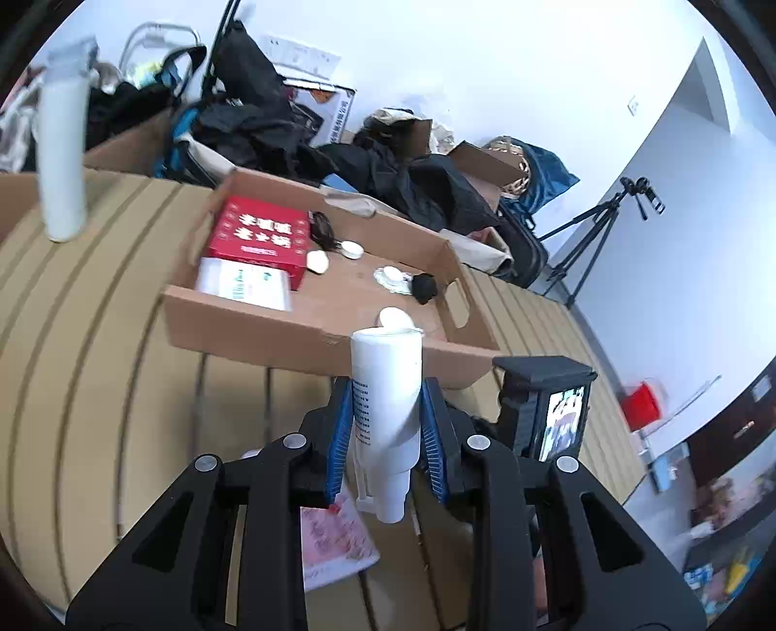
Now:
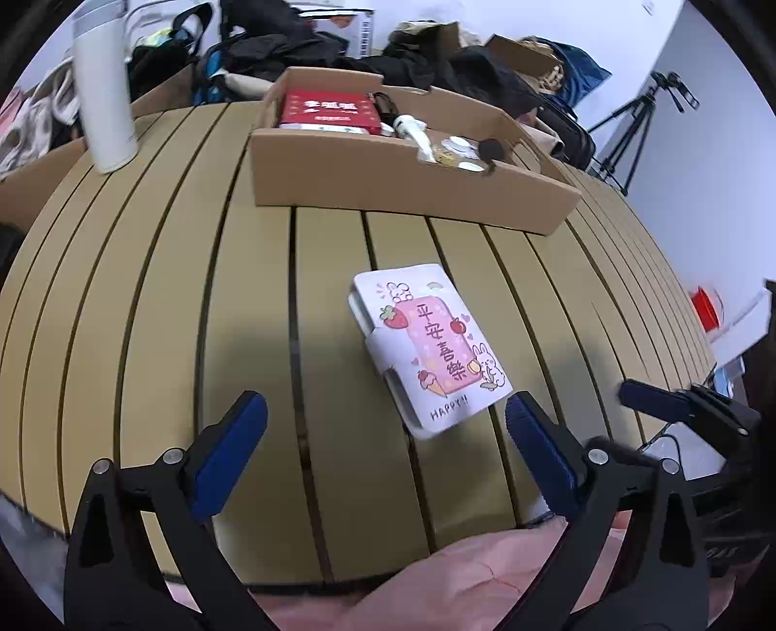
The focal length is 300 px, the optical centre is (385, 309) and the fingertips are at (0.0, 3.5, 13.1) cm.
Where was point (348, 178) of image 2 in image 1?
[253, 344]
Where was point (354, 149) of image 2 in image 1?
[257, 324]
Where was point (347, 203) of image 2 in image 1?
[253, 360]
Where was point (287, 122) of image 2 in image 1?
[213, 250]
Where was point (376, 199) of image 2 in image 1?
[280, 360]
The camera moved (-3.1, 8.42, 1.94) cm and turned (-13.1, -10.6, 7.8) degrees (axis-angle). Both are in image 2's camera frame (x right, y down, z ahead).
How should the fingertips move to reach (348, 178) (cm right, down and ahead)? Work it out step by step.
Match in image 1: (253, 344)
Lens distortion: too large to triangulate
Estimated depth ≈ 20.8 cm
Right of the camera ≈ -2.7 cm
Down from the camera ≈ -9.8 cm
From the fingertips = (right, down, depth) - fingertips = (-2.7, -9.8, 20.8) - (0.0, 3.5, 13.1) = (-2.7, -13.3, 7.7) cm
Would the fingertips close on that exact spot? no
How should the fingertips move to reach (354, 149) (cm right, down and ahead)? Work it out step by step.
Match in image 1: (257, 324)
Lens distortion: too large to triangulate
Estimated depth ≈ 18.6 cm
Right of the camera ≈ -2.1 cm
Down from the camera ≈ -11.1 cm
From the fingertips = (right, down, depth) - fingertips = (-2.1, -11.1, 18.6) - (0.0, 3.5, 13.1) = (-2.1, -14.6, 5.5) cm
Would the fingertips close on that exact spot? no
